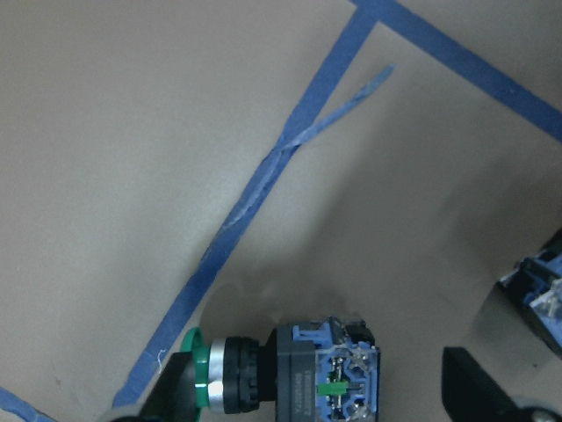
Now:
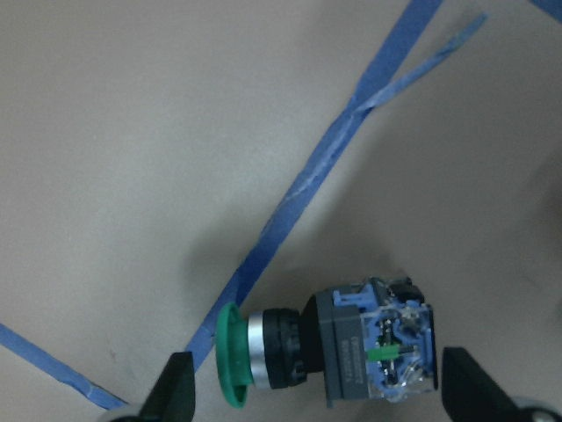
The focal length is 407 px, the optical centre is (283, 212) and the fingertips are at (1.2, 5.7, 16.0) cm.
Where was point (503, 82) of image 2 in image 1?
[411, 123]
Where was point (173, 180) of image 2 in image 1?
[117, 211]
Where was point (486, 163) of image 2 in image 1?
[401, 195]
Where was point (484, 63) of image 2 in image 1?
[393, 107]
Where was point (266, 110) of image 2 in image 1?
[204, 147]
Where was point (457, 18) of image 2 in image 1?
[369, 68]
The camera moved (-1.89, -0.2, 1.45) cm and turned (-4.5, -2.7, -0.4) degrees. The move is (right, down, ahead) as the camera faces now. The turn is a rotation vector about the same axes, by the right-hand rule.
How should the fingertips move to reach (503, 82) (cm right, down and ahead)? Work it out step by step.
Same point in image 1: (411, 123)
Lens distortion: small
Without the rotation = (411, 123) rotated by (4.5, 2.7, 0.4) degrees = (436, 88)
Parallax in x = 436 - 503 = -67 px
Pixels from centre = 436 - 283 = 153 px
Depth = (focal length * move right - pixels from centre * move ahead) / parallax = (407 * (-1.89) - 153 * 1.45) / (-67) = (-769.23 - 221.85) / (-67) = -991.08 / (-67) = 14.8 cm
Right of the camera = (x - centre x) * depth / focal length = (503 - 283) * 14.8 / 407 = 8.0 cm
Down from the camera = (y - centre y) * depth / focal length = (82 - 212) * 14.8 / 407 = -4.7 cm
Offset = (right, down, depth) - fingertips = (8.0, -4.7, 14.8) - (1.2, 5.7, 16.0) = (6.8, -10.4, -1.2) cm
Between the fingers? no
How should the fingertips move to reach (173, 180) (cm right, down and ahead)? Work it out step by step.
Same point in image 1: (117, 211)
Lens distortion: small
Without the rotation = (117, 211) rotated by (4.5, 2.7, 0.4) degrees = (139, 178)
Parallax in x = 139 - 173 = -34 px
Pixels from centre = 139 - 283 = -144 px
Depth = (focal length * move right - pixels from centre * move ahead) / parallax = (407 * (-1.89) - (-144) * 1.45) / (-34) = (-769.23 - (-208.8)) / (-34) = -560.43 / (-34) = 16.5 cm
Right of the camera = (x - centre x) * depth / focal length = (173 - 283) * 16.5 / 407 = -4.5 cm
Down from the camera = (y - centre y) * depth / focal length = (180 - 212) * 16.5 / 407 = -1.3 cm
Offset = (right, down, depth) - fingertips = (-4.5, -1.3, 16.5) - (1.2, 5.7, 16.0) = (-5.7, -7.0, 0.5) cm
Between the fingers? no
